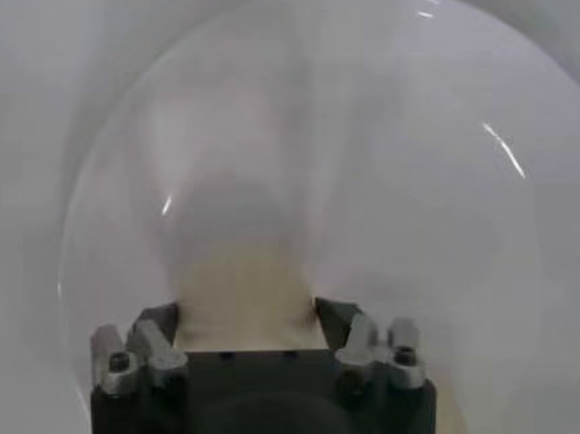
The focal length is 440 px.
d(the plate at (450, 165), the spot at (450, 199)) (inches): 0.8
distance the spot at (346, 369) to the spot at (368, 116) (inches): 6.1
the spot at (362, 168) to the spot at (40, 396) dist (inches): 9.0
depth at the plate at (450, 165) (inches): 10.6
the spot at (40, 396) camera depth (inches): 9.4
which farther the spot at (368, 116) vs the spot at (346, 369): spot at (368, 116)
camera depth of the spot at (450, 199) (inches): 10.7
